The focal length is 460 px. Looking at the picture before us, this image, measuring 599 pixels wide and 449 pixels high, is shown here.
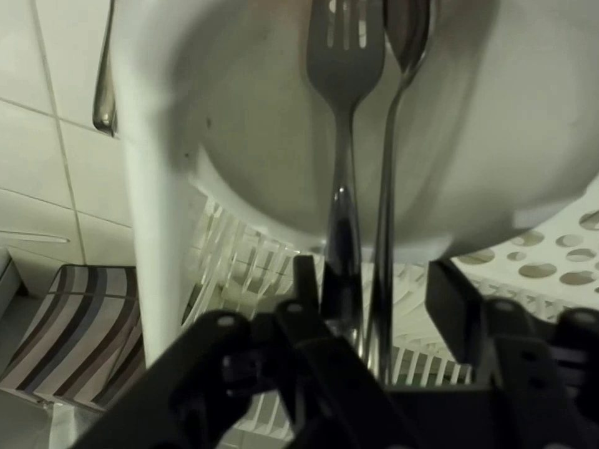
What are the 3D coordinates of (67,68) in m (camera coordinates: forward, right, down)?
(0.264, -0.135, -0.091)

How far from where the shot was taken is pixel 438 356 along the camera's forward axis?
1.437 ft

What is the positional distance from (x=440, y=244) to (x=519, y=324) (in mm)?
41

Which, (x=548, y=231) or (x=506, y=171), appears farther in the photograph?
(x=548, y=231)

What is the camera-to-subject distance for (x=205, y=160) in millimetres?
136

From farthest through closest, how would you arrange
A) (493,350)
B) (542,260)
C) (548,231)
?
(542,260) > (548,231) > (493,350)

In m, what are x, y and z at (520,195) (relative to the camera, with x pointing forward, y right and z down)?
(0.136, 0.065, -0.009)

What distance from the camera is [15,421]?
506 millimetres

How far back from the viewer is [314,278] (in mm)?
146

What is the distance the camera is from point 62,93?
11.08 inches

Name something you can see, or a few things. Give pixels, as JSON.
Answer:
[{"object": "spoon", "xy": [392, 138]}, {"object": "fork", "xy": [345, 80]}]

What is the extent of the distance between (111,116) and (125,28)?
8.06 inches

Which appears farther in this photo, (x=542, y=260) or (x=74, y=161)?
(x=74, y=161)

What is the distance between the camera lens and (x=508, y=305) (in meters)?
0.127

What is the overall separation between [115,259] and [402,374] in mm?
310

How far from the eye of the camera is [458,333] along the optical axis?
137 millimetres

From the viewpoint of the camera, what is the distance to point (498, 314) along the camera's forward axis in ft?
0.398

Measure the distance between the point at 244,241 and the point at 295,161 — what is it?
0.682 feet
